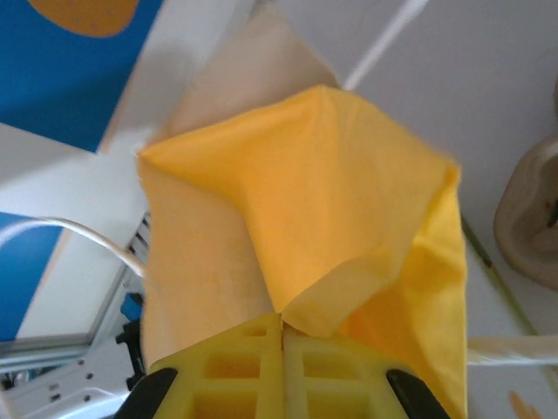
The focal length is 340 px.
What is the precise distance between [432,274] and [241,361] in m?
0.068

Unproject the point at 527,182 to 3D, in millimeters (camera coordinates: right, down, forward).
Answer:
(172, -19, 233)

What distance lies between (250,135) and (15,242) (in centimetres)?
52.4

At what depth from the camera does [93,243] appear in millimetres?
597

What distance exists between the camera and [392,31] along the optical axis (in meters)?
0.408

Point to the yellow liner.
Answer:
(331, 218)

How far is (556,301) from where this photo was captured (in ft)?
0.878

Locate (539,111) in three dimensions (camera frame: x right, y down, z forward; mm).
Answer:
(233, -88, 302)

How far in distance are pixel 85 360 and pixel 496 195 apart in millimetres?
414

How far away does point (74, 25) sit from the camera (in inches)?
17.44

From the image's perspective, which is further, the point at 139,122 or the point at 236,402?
the point at 139,122

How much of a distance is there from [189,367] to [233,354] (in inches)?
0.41

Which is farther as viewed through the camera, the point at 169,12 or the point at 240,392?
the point at 169,12

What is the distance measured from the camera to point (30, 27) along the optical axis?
1.362 ft

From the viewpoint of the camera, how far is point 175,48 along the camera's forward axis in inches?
21.43

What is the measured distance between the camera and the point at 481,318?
0.295m

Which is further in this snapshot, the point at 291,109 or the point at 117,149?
the point at 117,149

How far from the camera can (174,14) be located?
1.709 feet
